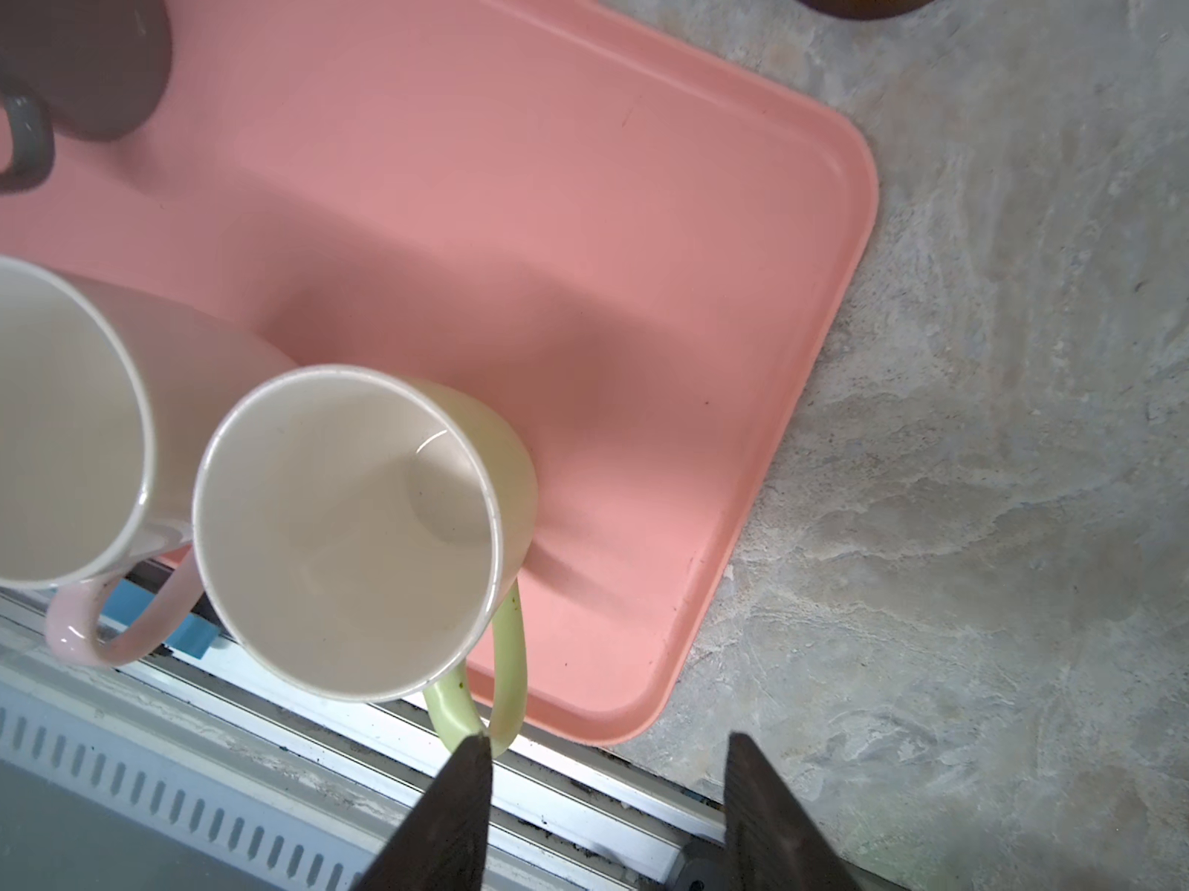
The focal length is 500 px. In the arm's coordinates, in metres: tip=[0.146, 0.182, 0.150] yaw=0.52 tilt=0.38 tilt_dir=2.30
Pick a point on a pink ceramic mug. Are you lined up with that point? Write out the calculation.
Pink ceramic mug: at (15, 416)
Going straight down, the gripper lands at: (616, 565)
Offset right in the picture: about -0.190 m
Offset up in the picture: about 0.063 m
Picture right, in the arm's axes = (cos(yaw), sin(yaw)) = (cos(0.52), sin(0.52)) = (0.868, 0.497)
Picture up, in the arm's axes = (-sin(yaw), cos(yaw)) = (-0.497, 0.868)
Move = offset right * picture right + offset up * picture up = -0.190 * (0.868, 0.497) + 0.063 * (-0.497, 0.868) = (-0.196, -0.040) m
Target = tip + move = (0.146, 0.182) + (-0.196, -0.040) = (-0.050, 0.142) m
Length of the move = sqrt((-0.196)^2 + (-0.040)^2) = 0.200 m
Lined up (within 0.02 m)? 0.200 >= 0.02, so no
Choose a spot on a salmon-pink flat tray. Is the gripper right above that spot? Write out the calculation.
Salmon-pink flat tray: at (604, 232)
Going straight down, the gripper lands at: (616, 565)
Offset right in the picture: about -0.006 m
Offset up in the picture: about 0.137 m
Picture right, in the arm's axes = (cos(yaw), sin(yaw)) = (cos(0.52), sin(0.52)) = (0.868, 0.497)
Picture up, in the arm's axes = (-sin(yaw), cos(yaw)) = (-0.497, 0.868)
Move = offset right * picture right + offset up * picture up = -0.006 * (0.868, 0.497) + 0.137 * (-0.497, 0.868) = (-0.073, 0.116) m
Target = tip + move = (0.146, 0.182) + (-0.073, 0.116) = (0.073, 0.298) m
Length of the move = sqrt((-0.073)^2 + 0.116^2) = 0.137 m
Lined up (within 0.02 m)? 0.137 >= 0.02, so no
